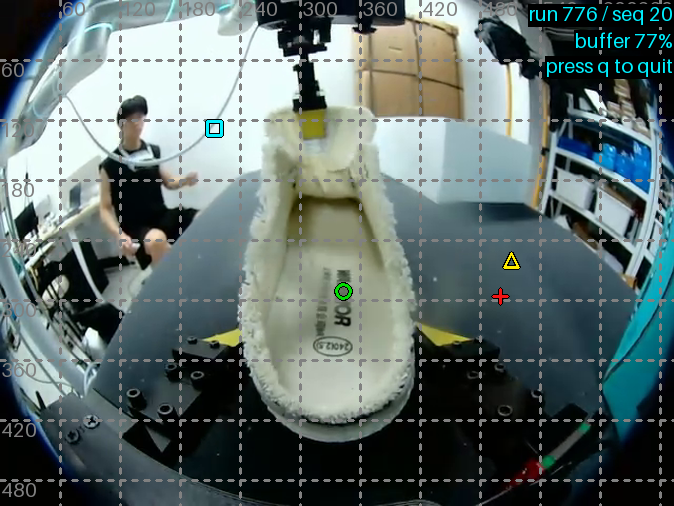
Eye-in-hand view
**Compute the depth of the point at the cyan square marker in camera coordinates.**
Estimated at 117.3 centimeters.

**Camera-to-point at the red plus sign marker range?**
14.4 centimeters or so.

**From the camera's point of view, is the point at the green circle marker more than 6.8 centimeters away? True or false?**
True

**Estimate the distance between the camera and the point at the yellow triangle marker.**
Its depth is about 18.6 centimeters.

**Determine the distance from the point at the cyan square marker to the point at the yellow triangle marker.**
About 164.4 centimeters, straight-line.

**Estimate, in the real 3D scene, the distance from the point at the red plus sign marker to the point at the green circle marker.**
About 13.3 centimeters.

